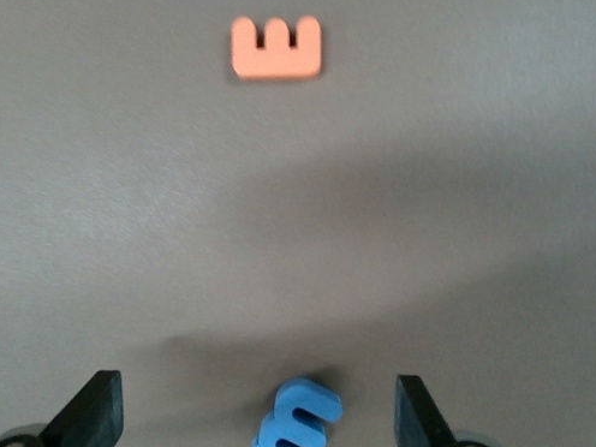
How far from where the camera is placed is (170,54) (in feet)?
0.571

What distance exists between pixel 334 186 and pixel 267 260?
38mm

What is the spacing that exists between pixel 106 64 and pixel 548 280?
0.617 ft

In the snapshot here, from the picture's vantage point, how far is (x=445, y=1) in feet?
0.567

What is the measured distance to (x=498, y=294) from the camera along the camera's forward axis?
0.591 feet

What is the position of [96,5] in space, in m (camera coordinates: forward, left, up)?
(0.173, 0.076, 0.083)

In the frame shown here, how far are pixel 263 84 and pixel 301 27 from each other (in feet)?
0.080

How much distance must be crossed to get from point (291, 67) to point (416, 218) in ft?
0.238

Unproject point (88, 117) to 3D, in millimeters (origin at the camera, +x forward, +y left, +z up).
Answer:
(176, 80, 41)

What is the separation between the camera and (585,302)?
0.180 m

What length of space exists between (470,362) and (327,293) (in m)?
0.062

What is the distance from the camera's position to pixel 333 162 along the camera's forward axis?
0.177 metres

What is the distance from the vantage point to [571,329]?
0.594 feet

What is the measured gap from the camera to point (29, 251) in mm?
179

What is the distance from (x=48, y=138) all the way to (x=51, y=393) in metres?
0.101

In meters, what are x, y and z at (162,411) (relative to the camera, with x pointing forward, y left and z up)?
(0.183, 0.054, -0.075)

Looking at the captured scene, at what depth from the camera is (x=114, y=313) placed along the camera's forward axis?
7.11 inches

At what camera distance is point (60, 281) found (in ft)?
0.590
